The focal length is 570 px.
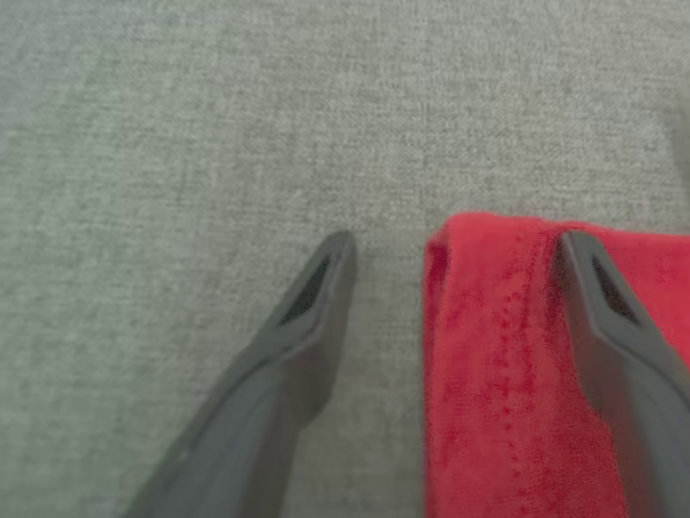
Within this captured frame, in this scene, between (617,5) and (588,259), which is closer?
(588,259)

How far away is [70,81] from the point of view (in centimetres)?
11.3

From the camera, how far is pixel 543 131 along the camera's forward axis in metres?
0.102

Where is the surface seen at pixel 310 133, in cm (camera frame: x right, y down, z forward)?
(-0.7, -2.3, 10.5)

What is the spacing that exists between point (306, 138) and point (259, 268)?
0.084ft

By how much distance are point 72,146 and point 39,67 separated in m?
0.021

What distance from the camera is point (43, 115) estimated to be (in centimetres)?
11.0

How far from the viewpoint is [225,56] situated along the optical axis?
0.113 metres

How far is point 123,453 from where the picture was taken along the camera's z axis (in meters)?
0.089

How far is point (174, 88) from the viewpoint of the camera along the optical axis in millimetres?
111

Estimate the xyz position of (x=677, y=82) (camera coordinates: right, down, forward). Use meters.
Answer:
(0.068, -0.036, 0.104)

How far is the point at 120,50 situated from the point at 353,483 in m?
0.090

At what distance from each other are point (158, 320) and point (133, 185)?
25 mm

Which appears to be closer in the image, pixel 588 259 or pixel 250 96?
pixel 588 259

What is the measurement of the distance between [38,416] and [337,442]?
0.043m

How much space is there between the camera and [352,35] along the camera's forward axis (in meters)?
0.113

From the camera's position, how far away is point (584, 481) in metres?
0.082

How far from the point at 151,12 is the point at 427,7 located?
0.057 meters

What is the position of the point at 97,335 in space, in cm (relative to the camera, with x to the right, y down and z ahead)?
(-3.7, 1.1, 9.5)

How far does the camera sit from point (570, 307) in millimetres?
87
